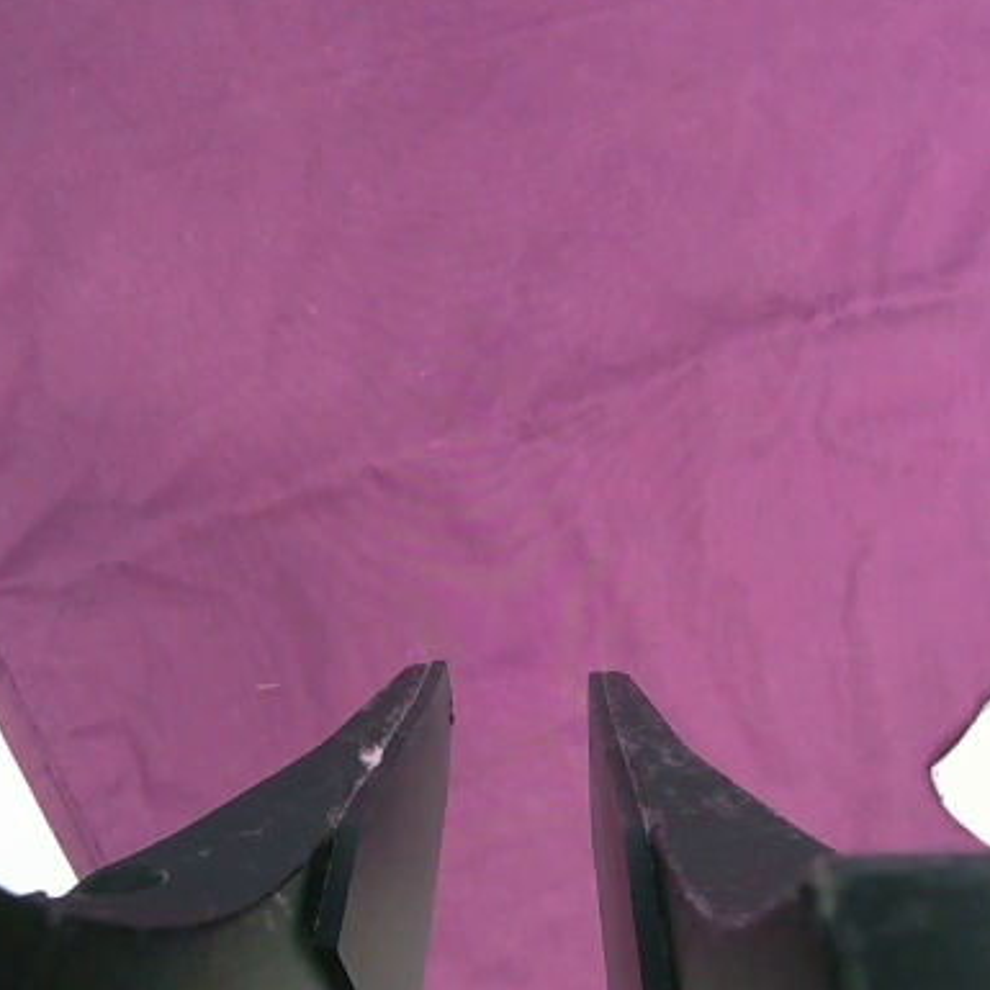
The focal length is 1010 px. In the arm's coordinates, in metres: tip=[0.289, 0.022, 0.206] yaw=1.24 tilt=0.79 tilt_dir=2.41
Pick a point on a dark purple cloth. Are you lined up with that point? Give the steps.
Dark purple cloth: pixel (299, 317)
Going straight down, the gripper lands at: (320, 531)
Error right in the image ≈ -0.003 m
Error up in the image ≈ 0.067 m
Image right, in the arm's axes = (cos(yaw), sin(yaw)) = (cos(1.24), sin(1.24)) = (0.325, 0.946)
Image up, in the arm's axes = (-sin(yaw), cos(yaw)) = (-0.946, 0.325)
Move = error right * image right + error up * image up = -0.003 * (0.325, 0.946) + 0.067 * (-0.946, 0.325) = (-0.064, 0.019) m
Goal = tip + move = (0.289, 0.022) + (-0.064, 0.019) = (0.225, 0.041) m
Length of the move = sqrt((-0.064)^2 + 0.019^2) = 0.067 m
Lined up (within 0.02 m)? 0.067 >= 0.02, so no
